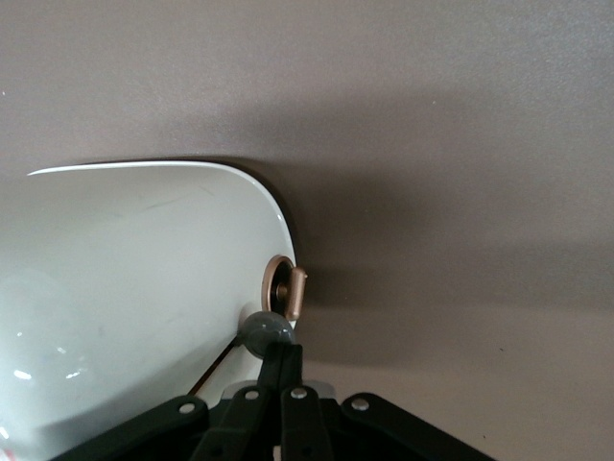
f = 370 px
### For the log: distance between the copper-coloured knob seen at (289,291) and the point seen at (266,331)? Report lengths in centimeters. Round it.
4 centimeters

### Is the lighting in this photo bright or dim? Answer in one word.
Dim

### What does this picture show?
A black gripper reaches toward a glossy white rounded object with a copper-coloured fitting at its edge, against a plain brownish-grey surface.

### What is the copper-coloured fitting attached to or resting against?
The glossy white object's edge

